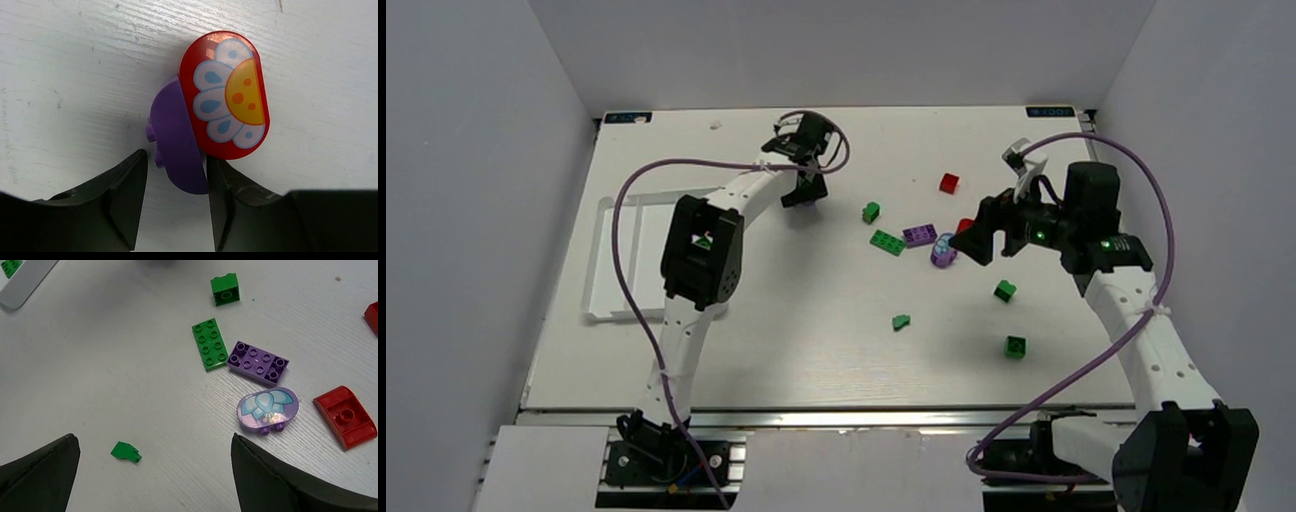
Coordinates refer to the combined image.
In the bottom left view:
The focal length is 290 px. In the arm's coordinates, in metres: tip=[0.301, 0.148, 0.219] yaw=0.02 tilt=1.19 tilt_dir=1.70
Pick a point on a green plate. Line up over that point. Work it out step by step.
Green plate: at (209, 343)
Where the gripper would land: (209, 471)
Offset right in the image ≈ 0.008 m
Offset up in the image ≈ 0.157 m
Image right, in the arm's axes = (cos(yaw), sin(yaw)) = (cos(0.02), sin(0.02)) = (1.000, 0.020)
Image up, in the arm's axes = (-sin(yaw), cos(yaw)) = (-0.020, 1.000)
Move = offset right × image right + offset up × image up = 0.008 × (1.000, 0.020) + 0.157 × (-0.020, 1.000) = (0.005, 0.157) m
Target = tip + move = (0.301, 0.148) + (0.005, 0.157) = (0.306, 0.305) m
Length of the move = √(0.005² + 0.157²) = 0.157 m
Already lined up (within 0.02 m)? 0.157 ≥ 0.02, so no
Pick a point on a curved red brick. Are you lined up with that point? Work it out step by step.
Curved red brick: at (345, 417)
Where the gripper would land: (209, 471)
Offset right in the image ≈ 0.145 m
Offset up in the image ≈ 0.051 m
Image right, in the arm's axes = (cos(yaw), sin(yaw)) = (cos(0.02), sin(0.02)) = (1.000, 0.020)
Image up, in the arm's axes = (-sin(yaw), cos(yaw)) = (-0.020, 1.000)
Move = offset right × image right + offset up × image up = 0.145 × (1.000, 0.020) + 0.051 × (-0.020, 1.000) = (0.144, 0.054) m
Target = tip + move = (0.301, 0.148) + (0.144, 0.054) = (0.445, 0.202) m
Length of the move = √(0.144² + 0.054²) = 0.154 m
Lined up (within 0.02 m)? 0.154 ≥ 0.02, so no
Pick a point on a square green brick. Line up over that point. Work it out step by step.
Square green brick: at (225, 288)
Where the gripper would land: (209, 471)
Offset right in the image ≈ 0.033 m
Offset up in the image ≈ 0.214 m
Image right, in the arm's axes = (cos(yaw), sin(yaw)) = (cos(0.02), sin(0.02)) = (1.000, 0.020)
Image up, in the arm's axes = (-sin(yaw), cos(yaw)) = (-0.020, 1.000)
Move = offset right × image right + offset up × image up = 0.033 × (1.000, 0.020) + 0.214 × (-0.020, 1.000) = (0.029, 0.215) m
Target = tip + move = (0.301, 0.148) + (0.029, 0.215) = (0.330, 0.363) m
Length of the move = √(0.029² + 0.215²) = 0.217 m
Already lined up (within 0.02 m)? 0.217 ≥ 0.02, so no
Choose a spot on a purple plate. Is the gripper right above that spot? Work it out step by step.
Purple plate: at (258, 362)
Where the gripper would land: (209, 471)
Offset right in the image ≈ 0.063 m
Offset up in the image ≈ 0.121 m
Image right, in the arm's axes = (cos(yaw), sin(yaw)) = (cos(0.02), sin(0.02)) = (1.000, 0.020)
Image up, in the arm's axes = (-sin(yaw), cos(yaw)) = (-0.020, 1.000)
Move = offset right × image right + offset up × image up = 0.063 × (1.000, 0.020) + 0.121 × (-0.020, 1.000) = (0.061, 0.122) m
Target = tip + move = (0.301, 0.148) + (0.061, 0.122) = (0.362, 0.270) m
Length of the move = √(0.061² + 0.122²) = 0.136 m
Lined up (within 0.02 m)? 0.136 ≥ 0.02, so no
